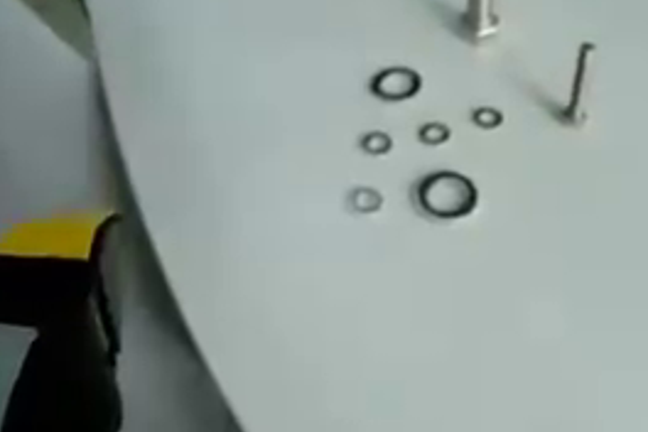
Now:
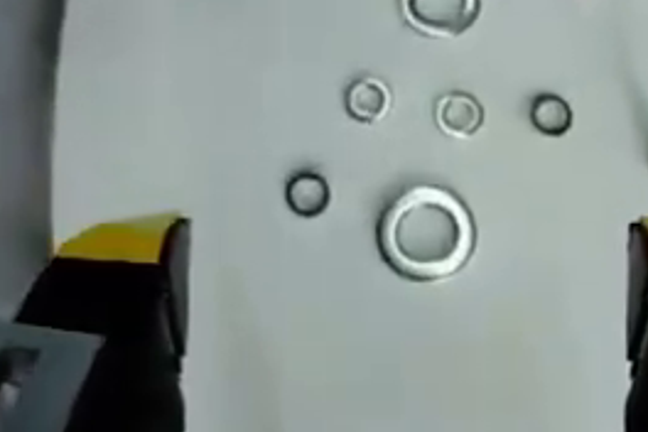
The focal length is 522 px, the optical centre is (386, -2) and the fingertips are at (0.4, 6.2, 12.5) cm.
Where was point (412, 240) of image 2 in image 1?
[440, 200]
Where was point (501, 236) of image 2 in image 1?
[494, 185]
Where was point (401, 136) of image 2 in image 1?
[406, 155]
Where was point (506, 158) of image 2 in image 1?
[473, 145]
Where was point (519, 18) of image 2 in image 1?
[445, 78]
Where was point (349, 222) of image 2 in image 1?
[398, 205]
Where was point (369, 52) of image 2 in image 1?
[364, 123]
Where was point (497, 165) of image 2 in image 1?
[469, 150]
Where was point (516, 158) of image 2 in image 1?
[479, 144]
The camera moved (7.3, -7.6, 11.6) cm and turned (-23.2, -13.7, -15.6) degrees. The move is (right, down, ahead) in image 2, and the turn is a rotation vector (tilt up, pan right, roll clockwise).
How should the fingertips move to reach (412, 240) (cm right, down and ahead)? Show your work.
In image 1: (440, 200)
Lens distortion: noticeable, but triangulation still works here
With the camera's turn undone = (440, 200) rotated by (23.2, 13.7, 15.6) degrees = (535, 8)
Shift in y = 8 - 240 = -232 px
Pixels from centre = 8 - (-2) = 10 px
Depth = (focal length * move down - pixels from centre * move ahead) / shift = (522 * (-7.6) - 10 * 11.6) / (-232) = (-3967.2 - 116) / (-232) = -4083.2 / (-232) = 17.6 cm
Right of the camera ~ 0.9 cm
Down from the camera ~ 8.9 cm
Offset = (right, down, depth) - fingertips = (0.9, 8.9, 17.6) - (0.4, 6.2, 12.5) = (0.5, 2.7, 5.1) cm
Would closing now pinch that exact spot? no
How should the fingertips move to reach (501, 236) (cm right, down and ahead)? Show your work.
In image 1: (494, 185)
Lens distortion: noticeable, but triangulation still works here
With the camera's turn undone = (494, 185) rotated by (23.2, 13.7, 15.6) degrees = (593, 12)
Shift in y = 12 - 236 = -224 px
Pixels from centre = 12 - (-2) = 14 px
Depth = (focal length * move down - pixels from centre * move ahead) / shift = (522 * (-7.6) - 14 * 11.6) / (-224) = (-3967.2 - 162.4) / (-224) = -4129.6 / (-224) = 18.4 cm
Right of the camera ~ 4.5 cm
Down from the camera ~ 9.3 cm
Offset = (right, down, depth) - fingertips = (4.5, 9.3, 18.4) - (0.4, 6.2, 12.5) = (4.1, 3.1, 5.9) cm
Would closing now pinch that exact spot? no
